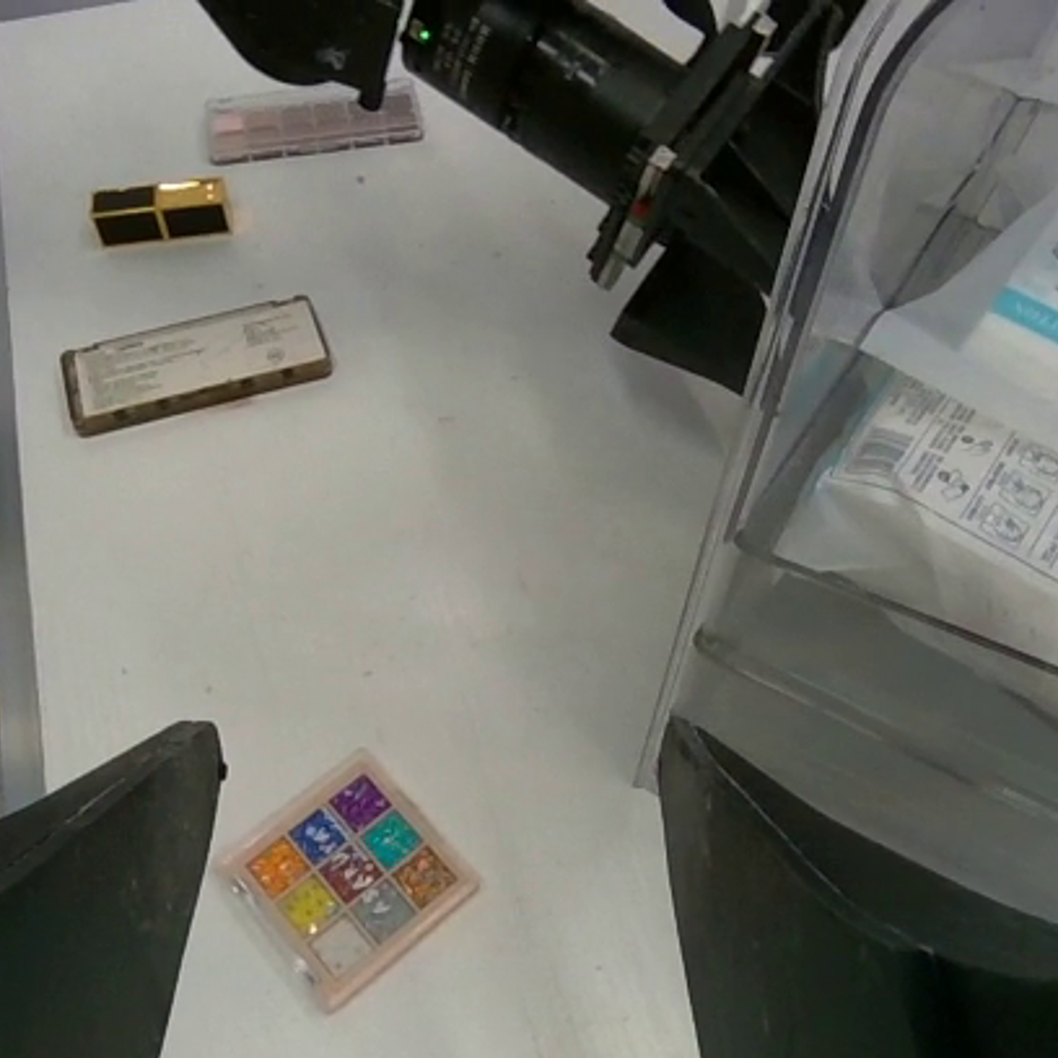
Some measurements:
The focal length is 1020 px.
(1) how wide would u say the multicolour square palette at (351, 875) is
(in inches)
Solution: 3 inches
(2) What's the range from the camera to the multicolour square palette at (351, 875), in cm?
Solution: 37 centimeters
